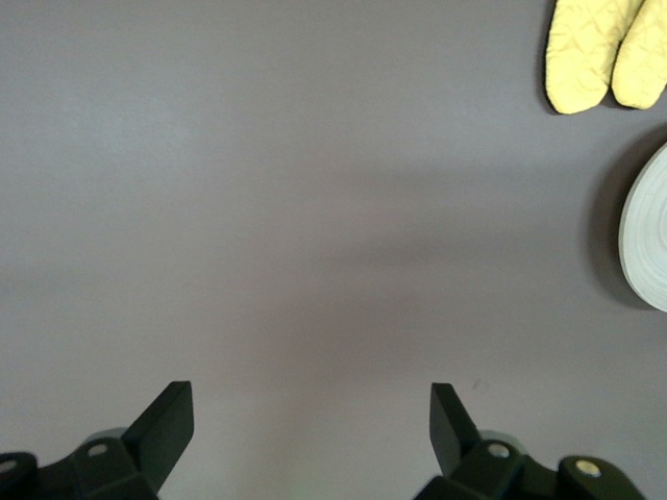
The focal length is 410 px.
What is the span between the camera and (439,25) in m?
0.505

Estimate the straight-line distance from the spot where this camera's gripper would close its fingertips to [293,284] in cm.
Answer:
39.7

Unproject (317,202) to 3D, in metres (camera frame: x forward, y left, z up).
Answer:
(0.534, 0.026, 0.069)

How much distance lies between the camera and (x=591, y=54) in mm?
525

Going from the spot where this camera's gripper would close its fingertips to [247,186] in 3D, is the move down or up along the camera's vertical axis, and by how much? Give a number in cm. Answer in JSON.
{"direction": "up", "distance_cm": 14.9}

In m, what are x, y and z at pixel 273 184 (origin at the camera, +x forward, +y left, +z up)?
(0.520, 0.081, 0.090)

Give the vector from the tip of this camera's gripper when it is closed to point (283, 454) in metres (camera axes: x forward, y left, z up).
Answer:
(0.462, 0.072, -0.250)

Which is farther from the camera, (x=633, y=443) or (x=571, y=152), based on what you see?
(x=633, y=443)

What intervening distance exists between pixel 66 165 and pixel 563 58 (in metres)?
0.639

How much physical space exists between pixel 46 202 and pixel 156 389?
285 millimetres

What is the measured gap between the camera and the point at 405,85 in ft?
1.696

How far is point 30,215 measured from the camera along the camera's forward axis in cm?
49.1

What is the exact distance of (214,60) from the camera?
478mm

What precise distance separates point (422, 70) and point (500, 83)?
0.363 ft

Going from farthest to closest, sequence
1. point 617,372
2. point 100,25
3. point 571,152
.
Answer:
point 617,372, point 571,152, point 100,25

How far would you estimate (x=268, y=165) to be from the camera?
51.4cm

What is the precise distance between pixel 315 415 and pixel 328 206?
320mm

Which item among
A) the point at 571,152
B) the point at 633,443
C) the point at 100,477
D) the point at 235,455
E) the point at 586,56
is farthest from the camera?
the point at 633,443

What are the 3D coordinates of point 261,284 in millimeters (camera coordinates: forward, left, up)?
(551, 103, -41)

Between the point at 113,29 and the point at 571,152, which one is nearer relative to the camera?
the point at 113,29

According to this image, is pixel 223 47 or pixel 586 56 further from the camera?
pixel 586 56

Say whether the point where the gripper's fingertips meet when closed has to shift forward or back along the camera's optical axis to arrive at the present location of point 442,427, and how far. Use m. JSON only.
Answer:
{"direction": "back", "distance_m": 0.030}

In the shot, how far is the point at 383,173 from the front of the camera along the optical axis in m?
0.539

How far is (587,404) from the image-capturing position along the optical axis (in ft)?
2.266

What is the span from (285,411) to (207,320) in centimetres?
18.5

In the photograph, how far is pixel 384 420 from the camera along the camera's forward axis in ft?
2.090

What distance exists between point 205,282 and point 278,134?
21.7 cm
